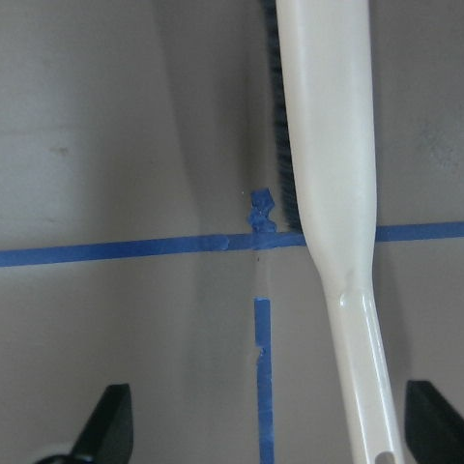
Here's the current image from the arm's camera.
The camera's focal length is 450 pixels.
In gripper-forward terms, how far away is the brush handle from the tips, in millimeters? 50 mm
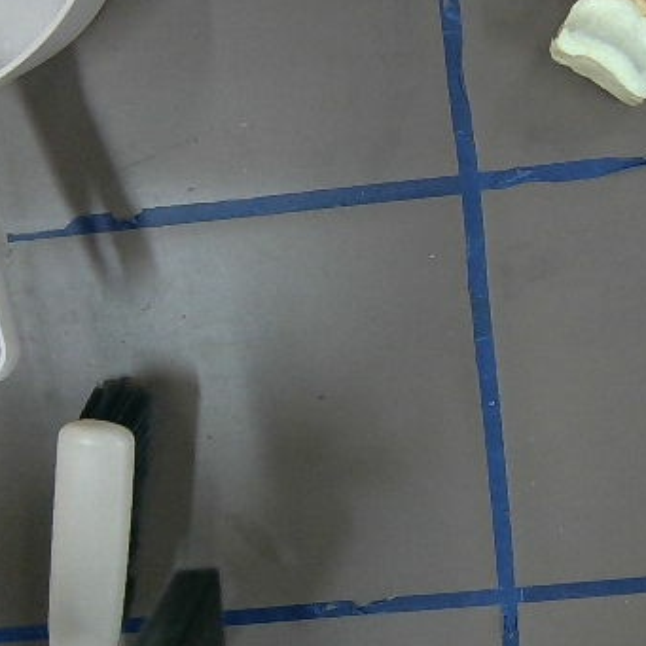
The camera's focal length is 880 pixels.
In gripper-forward terms, how far away is the brush handle located at column 95, row 455 from the tips, in millimeters? 269 mm
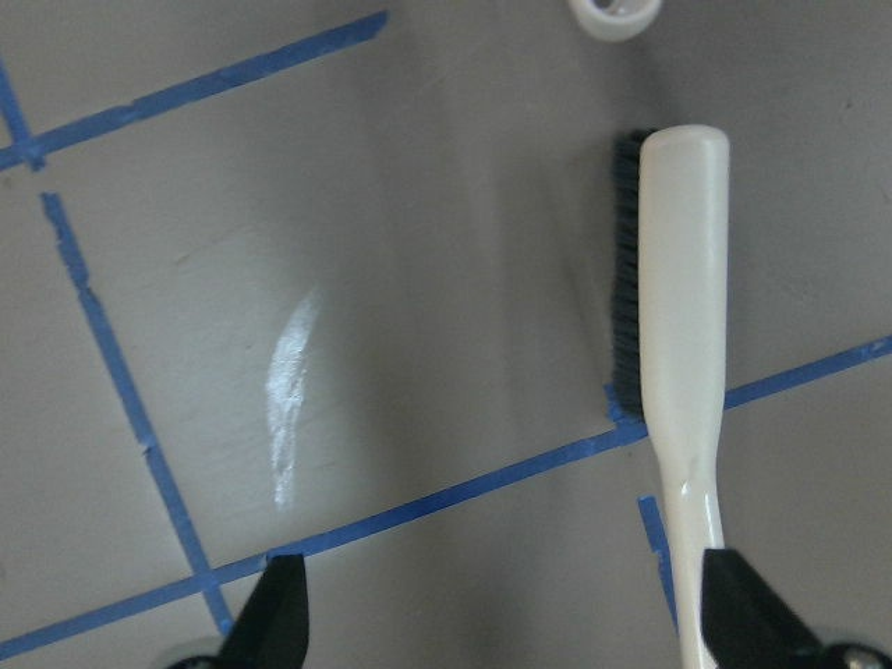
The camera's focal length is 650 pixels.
In gripper-forward terms, how far away is the brush handle located at column 683, row 188 from the tips, in millimeters? 121 mm
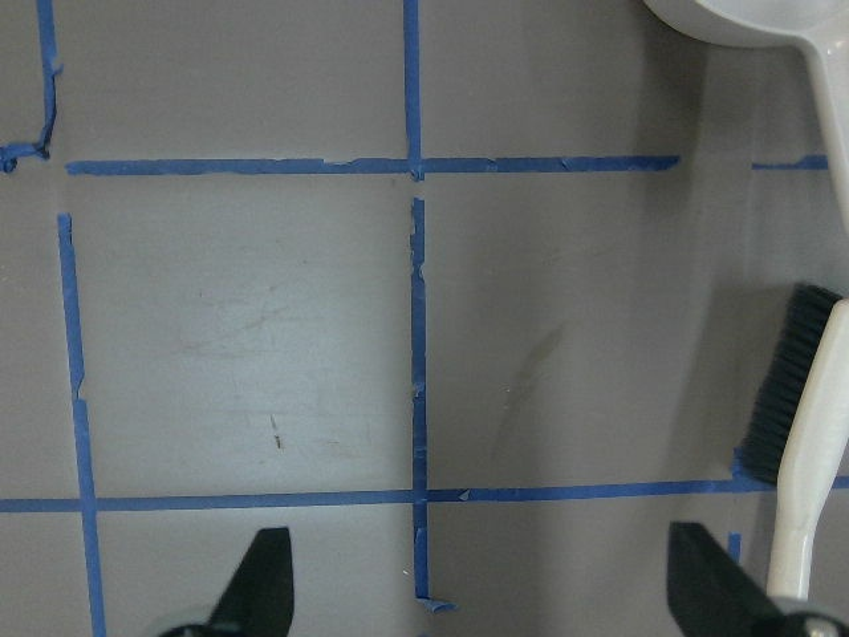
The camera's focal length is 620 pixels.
In gripper-forward terms, how far away is the brush handle located at column 815, row 447 from the tips, in millimeters? 237 mm
